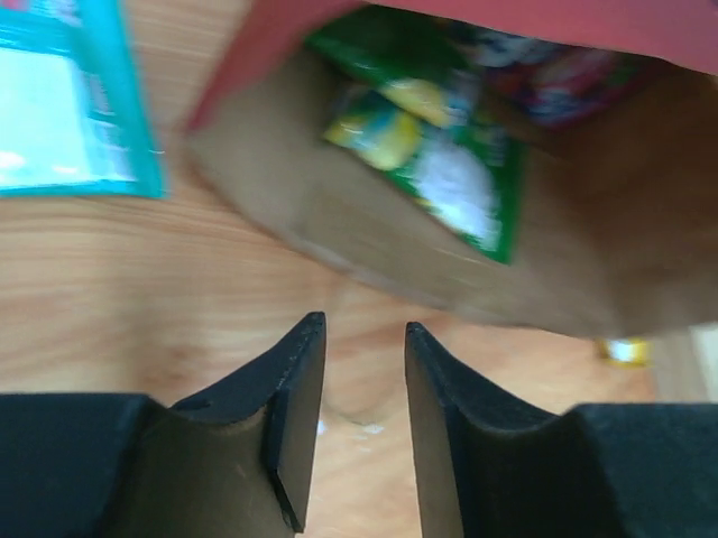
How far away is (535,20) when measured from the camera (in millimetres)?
146

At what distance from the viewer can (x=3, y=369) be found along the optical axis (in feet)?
0.597

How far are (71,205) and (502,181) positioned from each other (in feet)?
0.988

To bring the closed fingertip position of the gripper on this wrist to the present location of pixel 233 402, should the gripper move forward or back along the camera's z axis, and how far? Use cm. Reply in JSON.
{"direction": "back", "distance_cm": 7.4}

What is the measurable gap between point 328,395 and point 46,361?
0.141 meters

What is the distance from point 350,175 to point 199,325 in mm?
142

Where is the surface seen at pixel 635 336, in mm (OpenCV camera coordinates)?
(211, 50, 340)

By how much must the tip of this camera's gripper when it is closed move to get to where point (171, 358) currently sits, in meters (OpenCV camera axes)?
(-0.097, 0.024, 0.069)

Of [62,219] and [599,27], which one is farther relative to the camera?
[62,219]

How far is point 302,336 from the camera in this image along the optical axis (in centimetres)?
12.0

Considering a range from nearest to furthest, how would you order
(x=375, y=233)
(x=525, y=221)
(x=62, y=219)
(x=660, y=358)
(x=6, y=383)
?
(x=6, y=383), (x=62, y=219), (x=375, y=233), (x=525, y=221), (x=660, y=358)

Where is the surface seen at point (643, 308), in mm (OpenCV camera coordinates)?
(217, 28, 339)

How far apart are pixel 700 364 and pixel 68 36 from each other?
1.834ft

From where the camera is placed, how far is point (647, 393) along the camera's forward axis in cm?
45.9

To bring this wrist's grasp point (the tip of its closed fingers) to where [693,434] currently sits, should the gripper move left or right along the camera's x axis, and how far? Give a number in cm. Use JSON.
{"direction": "right", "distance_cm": 2.6}

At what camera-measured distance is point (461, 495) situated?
0.065 metres

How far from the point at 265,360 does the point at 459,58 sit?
29.5 cm

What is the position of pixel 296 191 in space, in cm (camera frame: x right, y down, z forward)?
(-4.3, -5.2, 27.6)

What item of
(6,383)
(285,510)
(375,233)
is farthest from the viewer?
(375,233)

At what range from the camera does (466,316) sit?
30.8 centimetres

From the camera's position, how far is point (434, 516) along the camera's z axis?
0.088 m

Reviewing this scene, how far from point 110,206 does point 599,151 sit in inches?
16.24

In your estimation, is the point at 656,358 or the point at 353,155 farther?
the point at 656,358

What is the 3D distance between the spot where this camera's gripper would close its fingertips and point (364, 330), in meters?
0.135

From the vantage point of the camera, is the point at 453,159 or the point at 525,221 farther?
the point at 525,221

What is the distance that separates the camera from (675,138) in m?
0.356

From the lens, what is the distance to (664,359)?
455 mm
